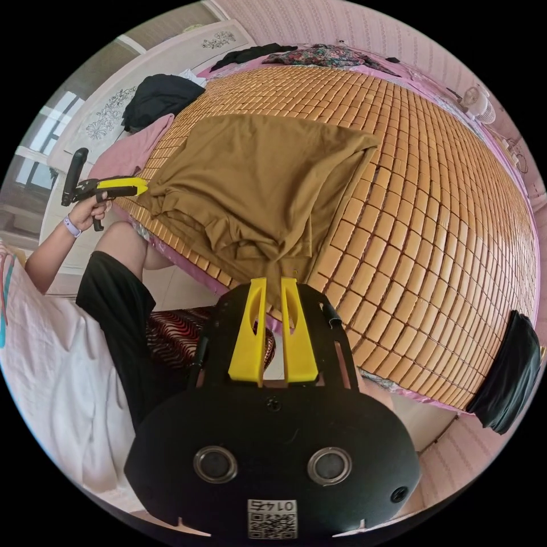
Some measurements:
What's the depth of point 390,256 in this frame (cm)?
~17 centimeters

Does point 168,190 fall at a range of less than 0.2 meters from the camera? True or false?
false

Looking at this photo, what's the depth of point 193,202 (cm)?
~25 centimeters

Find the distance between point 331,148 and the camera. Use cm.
~19 centimeters

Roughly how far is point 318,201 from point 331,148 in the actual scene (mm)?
~109 millimeters

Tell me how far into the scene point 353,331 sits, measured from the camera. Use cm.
~17 centimeters

